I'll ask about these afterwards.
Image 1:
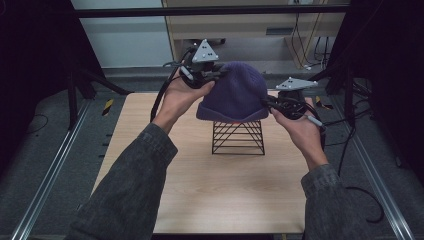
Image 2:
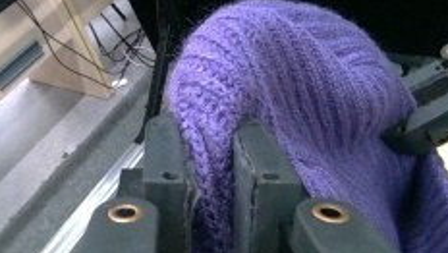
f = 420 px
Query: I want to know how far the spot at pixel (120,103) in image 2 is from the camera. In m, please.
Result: It's 1.67 metres away.
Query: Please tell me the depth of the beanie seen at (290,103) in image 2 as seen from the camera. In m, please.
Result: Close to 0.14 metres.
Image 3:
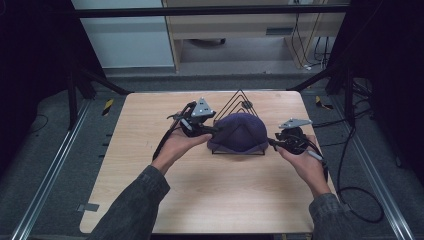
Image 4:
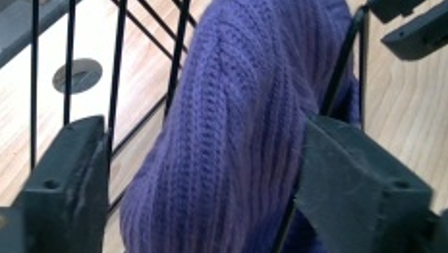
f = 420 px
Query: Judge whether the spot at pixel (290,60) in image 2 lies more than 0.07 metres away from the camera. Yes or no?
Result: yes
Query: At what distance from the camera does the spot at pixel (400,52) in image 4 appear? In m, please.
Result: It's roughly 0.25 metres from the lens.
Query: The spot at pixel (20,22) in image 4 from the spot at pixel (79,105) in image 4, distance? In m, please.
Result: About 1.30 metres, straight-line.
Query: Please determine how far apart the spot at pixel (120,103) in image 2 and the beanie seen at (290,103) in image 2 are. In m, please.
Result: It's about 1.60 metres.
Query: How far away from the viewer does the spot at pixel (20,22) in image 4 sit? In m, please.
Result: It's roughly 1.45 metres from the lens.
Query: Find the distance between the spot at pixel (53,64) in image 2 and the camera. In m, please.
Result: Roughly 1.71 metres from the viewpoint.
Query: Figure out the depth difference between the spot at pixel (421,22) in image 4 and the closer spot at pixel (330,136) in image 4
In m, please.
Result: Depth difference is 0.15 metres.
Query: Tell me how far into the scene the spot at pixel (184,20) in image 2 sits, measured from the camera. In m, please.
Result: Looks like 1.42 metres.
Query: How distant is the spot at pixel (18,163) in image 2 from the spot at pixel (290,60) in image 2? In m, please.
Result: roughly 1.64 metres
